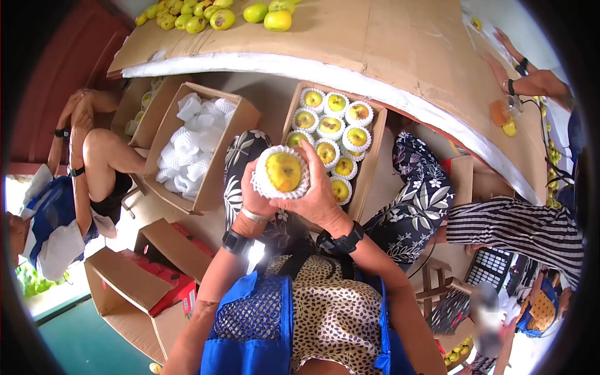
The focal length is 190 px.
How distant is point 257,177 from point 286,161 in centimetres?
5.0

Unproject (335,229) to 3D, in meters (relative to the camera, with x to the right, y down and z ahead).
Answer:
(0.062, 0.059, 0.315)

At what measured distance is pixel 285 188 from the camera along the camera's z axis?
11.26 inches

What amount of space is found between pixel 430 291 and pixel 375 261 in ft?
1.900

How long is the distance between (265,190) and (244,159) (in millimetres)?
162

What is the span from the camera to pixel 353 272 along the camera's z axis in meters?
0.331

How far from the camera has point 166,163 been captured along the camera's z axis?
0.510 meters

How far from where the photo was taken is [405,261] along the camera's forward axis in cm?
37.1

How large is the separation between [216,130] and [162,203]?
1.715ft

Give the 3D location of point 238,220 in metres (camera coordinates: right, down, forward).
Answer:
(-0.100, 0.044, 0.309)

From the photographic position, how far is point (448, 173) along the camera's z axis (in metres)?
0.598

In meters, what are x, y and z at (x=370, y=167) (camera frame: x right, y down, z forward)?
(0.199, -0.074, 0.500)

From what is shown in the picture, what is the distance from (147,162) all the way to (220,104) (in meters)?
0.343

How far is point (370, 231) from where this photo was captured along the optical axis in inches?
16.30

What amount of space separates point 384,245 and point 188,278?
60.3cm

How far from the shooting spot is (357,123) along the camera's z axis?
50.9 cm

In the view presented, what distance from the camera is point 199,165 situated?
0.524 meters

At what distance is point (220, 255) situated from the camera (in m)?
0.303
